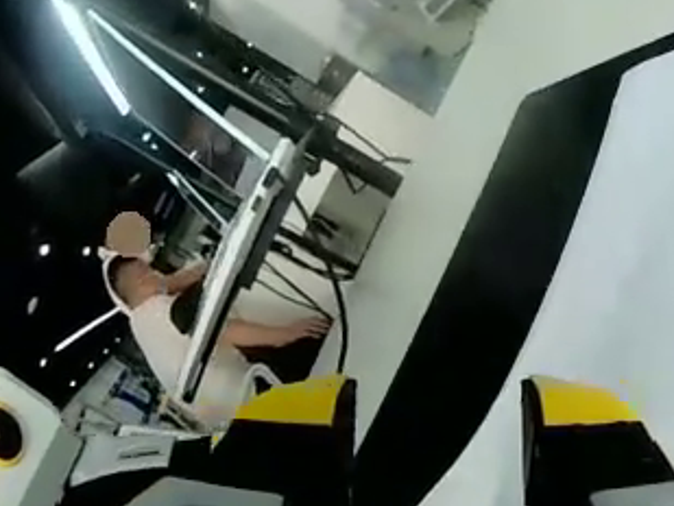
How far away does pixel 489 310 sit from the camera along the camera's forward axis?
23.0 cm

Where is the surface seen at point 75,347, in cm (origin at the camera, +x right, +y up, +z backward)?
(-328.7, -126.6, -500.1)

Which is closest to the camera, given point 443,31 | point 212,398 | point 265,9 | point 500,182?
point 500,182

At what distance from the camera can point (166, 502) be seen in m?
0.06

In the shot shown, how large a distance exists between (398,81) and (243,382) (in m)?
3.15

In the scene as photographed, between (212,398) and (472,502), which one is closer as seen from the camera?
(472,502)

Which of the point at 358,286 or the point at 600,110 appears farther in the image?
the point at 358,286

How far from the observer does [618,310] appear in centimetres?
14.5

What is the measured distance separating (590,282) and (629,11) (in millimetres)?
187

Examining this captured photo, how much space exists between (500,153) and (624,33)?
0.12 meters

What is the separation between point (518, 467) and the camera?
15.5cm

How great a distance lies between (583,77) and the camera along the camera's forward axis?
239mm

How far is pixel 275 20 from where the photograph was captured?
393.6cm

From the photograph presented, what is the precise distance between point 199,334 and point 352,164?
29.6 cm

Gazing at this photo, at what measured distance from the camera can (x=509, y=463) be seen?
0.16 m

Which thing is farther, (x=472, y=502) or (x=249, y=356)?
(x=249, y=356)

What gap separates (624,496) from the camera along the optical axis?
2.41 inches

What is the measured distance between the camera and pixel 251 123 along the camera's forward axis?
430 millimetres

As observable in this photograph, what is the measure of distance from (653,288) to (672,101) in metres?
0.09

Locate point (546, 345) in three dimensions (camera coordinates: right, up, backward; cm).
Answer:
(8.5, -4.1, -17.5)

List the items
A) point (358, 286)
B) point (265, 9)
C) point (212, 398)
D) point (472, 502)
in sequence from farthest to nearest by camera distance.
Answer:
point (265, 9) → point (212, 398) → point (358, 286) → point (472, 502)

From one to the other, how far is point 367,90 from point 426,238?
5.435 ft

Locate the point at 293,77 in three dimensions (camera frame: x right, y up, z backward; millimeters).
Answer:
(-489, 1761, -4457)
